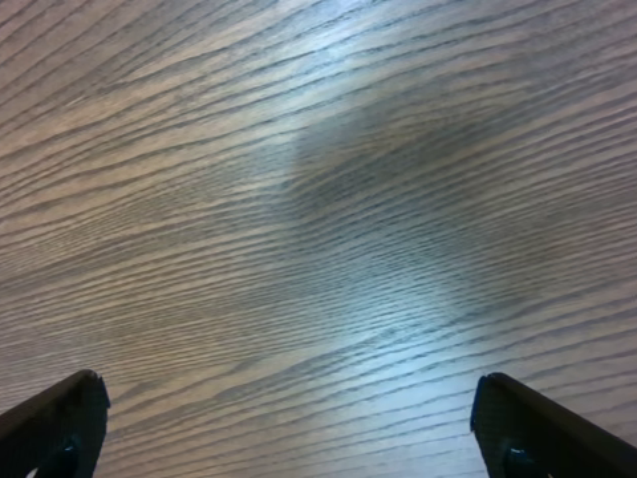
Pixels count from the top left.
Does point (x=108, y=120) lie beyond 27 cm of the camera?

No

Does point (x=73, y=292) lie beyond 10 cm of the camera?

Yes

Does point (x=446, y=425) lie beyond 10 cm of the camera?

Yes

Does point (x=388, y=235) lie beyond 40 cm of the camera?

No

